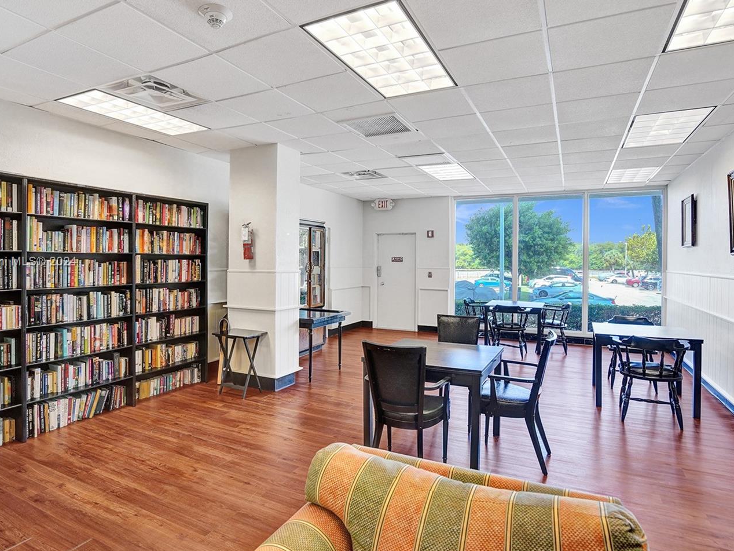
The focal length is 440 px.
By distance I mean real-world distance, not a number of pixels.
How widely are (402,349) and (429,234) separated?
6709mm

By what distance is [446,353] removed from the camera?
3.62 m

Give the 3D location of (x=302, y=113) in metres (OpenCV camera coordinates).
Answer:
(-0.59, -1.49, 4.01)

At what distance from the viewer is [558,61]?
297 centimetres

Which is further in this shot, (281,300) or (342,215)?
(342,215)

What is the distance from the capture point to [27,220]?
3.75 metres

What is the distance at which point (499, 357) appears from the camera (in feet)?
12.1

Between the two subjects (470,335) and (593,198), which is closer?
(470,335)

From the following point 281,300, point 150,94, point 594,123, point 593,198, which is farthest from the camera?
point 593,198

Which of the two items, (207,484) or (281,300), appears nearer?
(207,484)

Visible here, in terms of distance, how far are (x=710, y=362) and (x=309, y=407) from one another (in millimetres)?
4731

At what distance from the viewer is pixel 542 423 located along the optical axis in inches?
166

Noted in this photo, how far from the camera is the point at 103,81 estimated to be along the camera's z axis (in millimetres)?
3289

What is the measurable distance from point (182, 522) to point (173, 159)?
163 inches

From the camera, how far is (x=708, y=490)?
3.10m

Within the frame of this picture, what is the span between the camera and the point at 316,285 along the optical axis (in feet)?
27.0

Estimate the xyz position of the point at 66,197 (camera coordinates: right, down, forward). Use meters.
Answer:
(-2.86, -0.75, 4.13)

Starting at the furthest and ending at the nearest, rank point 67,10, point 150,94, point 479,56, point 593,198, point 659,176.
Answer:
point 593,198, point 659,176, point 150,94, point 479,56, point 67,10

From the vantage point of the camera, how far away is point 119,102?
3789 millimetres

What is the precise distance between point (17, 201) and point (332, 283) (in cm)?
553

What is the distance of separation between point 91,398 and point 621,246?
8.53m

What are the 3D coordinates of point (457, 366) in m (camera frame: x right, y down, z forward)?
(0.63, 0.63, 3.16)

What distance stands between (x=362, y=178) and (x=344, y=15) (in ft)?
15.7
